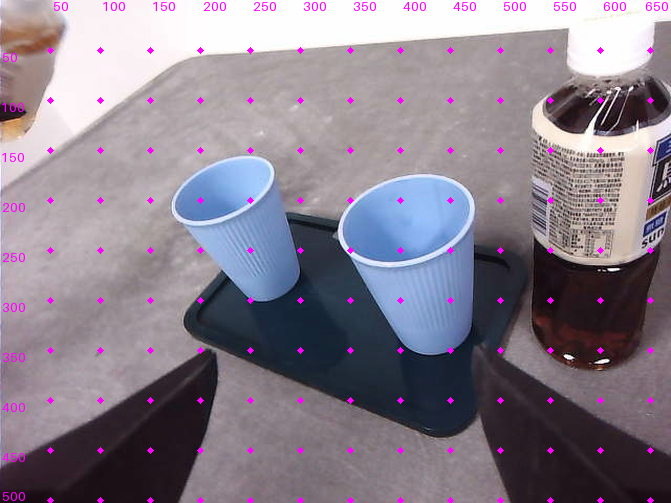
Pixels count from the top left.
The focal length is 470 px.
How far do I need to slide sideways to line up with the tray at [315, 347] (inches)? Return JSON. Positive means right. {"right_in": -0.9}
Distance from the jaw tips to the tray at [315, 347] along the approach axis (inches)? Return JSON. {"estimate_in": 8.2}
